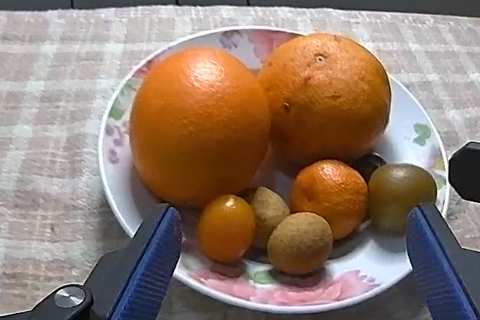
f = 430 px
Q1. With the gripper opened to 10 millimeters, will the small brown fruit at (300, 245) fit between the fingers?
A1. No

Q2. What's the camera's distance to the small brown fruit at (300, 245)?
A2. 168 millimeters

